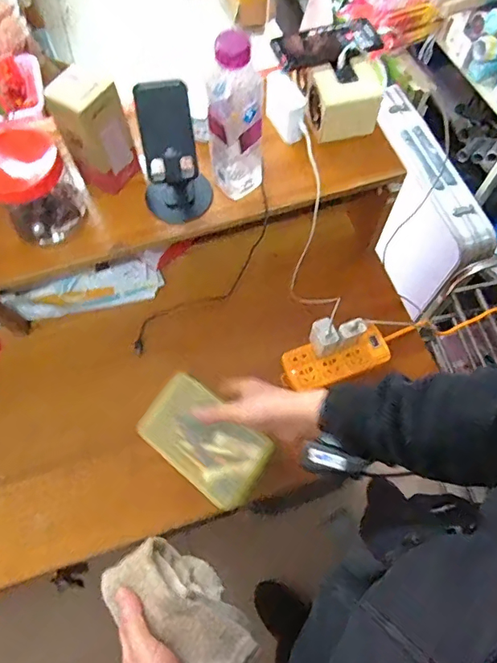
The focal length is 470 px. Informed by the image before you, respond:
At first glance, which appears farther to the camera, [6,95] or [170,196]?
[6,95]

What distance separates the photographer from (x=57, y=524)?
68.4 cm

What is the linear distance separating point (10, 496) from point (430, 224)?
1.104 metres

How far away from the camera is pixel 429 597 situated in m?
0.315

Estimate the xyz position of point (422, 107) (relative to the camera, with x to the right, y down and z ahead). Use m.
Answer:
(0.508, -0.654, 1.379)

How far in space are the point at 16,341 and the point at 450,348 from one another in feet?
3.447

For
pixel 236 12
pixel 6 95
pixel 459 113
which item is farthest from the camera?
pixel 236 12

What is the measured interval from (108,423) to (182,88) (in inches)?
19.30

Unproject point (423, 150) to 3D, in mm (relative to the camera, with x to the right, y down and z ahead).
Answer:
(461, -476, 1246)

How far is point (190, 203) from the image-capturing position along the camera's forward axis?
693mm

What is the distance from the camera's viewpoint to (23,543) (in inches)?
26.41

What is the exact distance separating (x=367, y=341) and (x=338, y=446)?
29.0 cm

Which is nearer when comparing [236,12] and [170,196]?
[170,196]

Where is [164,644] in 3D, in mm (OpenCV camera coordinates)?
(-84, 311, 471)

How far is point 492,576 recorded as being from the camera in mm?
279

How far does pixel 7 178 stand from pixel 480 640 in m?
0.631

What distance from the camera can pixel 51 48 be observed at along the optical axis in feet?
7.528

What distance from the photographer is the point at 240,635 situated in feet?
1.585

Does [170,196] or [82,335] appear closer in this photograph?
[170,196]

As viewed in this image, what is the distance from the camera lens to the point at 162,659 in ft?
1.497

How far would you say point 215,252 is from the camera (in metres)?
0.852

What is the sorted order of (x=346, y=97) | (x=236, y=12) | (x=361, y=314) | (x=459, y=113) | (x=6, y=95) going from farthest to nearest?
(x=236, y=12) → (x=6, y=95) → (x=459, y=113) → (x=361, y=314) → (x=346, y=97)

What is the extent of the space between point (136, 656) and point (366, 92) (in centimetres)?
74.2
